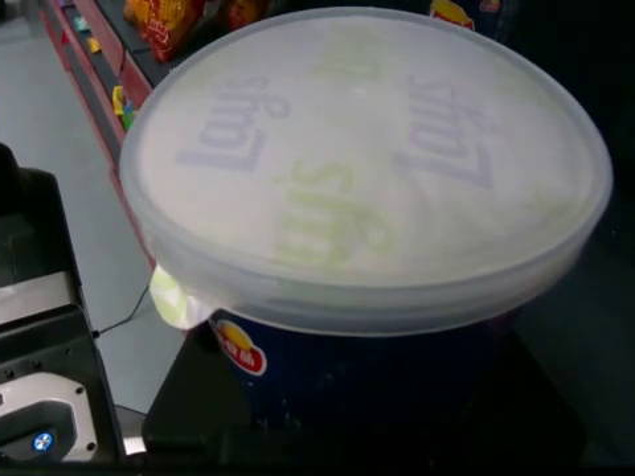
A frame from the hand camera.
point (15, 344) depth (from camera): 0.46 m
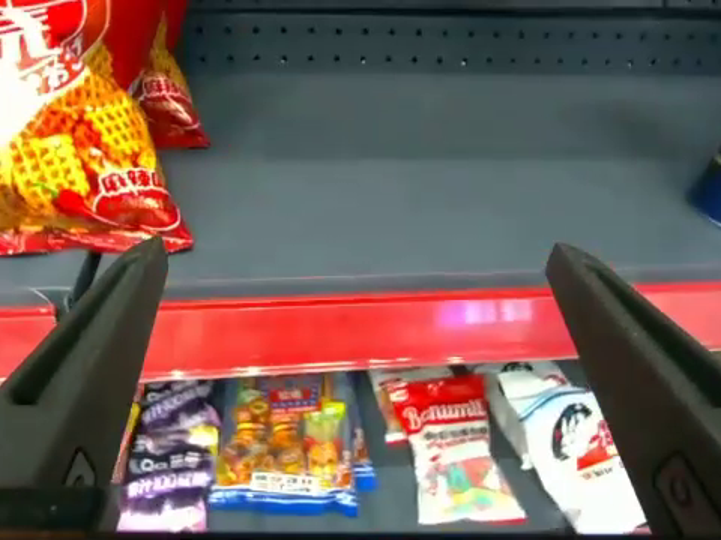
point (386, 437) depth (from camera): 0.62 m
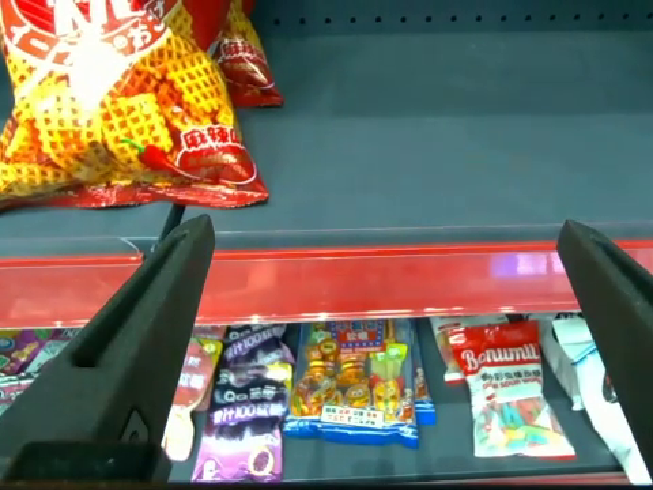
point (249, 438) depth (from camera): 0.55 m
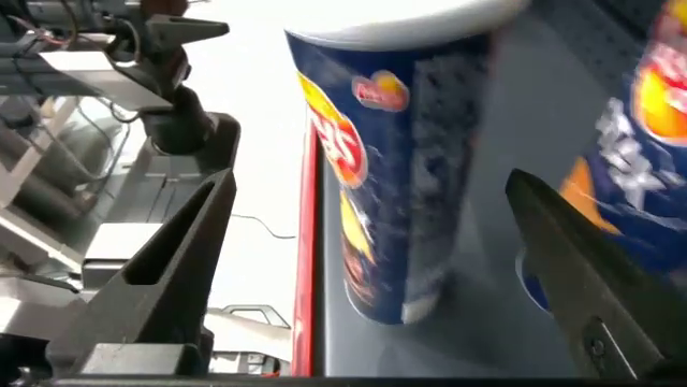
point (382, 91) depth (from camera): 0.10 m
